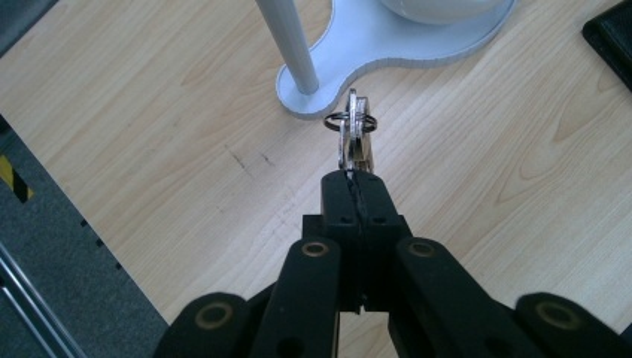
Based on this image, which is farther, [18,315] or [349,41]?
[18,315]

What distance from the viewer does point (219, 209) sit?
297 millimetres

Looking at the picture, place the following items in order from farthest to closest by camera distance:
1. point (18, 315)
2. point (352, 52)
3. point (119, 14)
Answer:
point (18, 315) > point (119, 14) > point (352, 52)

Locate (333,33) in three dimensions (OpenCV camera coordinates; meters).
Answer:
(0.015, -0.133, 0.294)

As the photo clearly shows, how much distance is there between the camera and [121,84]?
1.083 feet

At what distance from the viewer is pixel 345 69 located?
0.945 ft

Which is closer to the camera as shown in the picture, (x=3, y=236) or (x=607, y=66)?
(x=607, y=66)

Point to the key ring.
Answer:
(349, 120)

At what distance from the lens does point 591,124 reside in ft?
0.874

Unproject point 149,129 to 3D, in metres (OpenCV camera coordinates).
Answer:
(-0.165, -0.050, 0.319)

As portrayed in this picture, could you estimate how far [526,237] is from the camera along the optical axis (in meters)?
0.260

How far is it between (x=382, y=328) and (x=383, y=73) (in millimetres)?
221

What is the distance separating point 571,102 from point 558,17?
7.8cm

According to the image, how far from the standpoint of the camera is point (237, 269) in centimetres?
28.7

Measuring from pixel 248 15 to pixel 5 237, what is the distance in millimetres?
1224

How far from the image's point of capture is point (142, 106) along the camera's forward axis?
32.3cm

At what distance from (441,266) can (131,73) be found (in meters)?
0.363

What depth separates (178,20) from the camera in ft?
1.088
